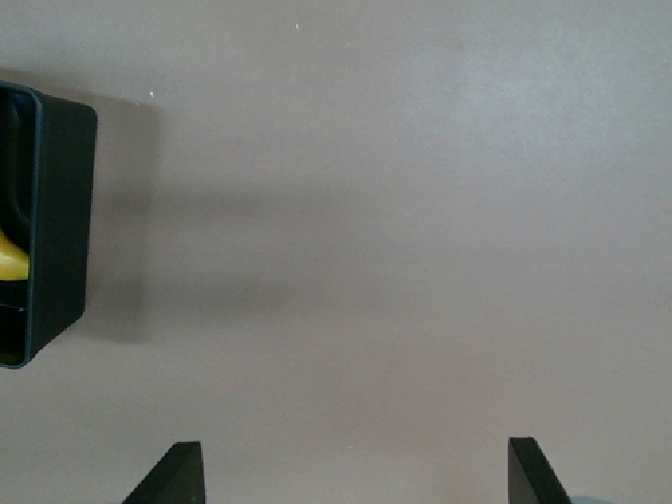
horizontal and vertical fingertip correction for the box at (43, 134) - left 26.4 cm, then up 13.1 cm
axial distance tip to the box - 26.7 cm
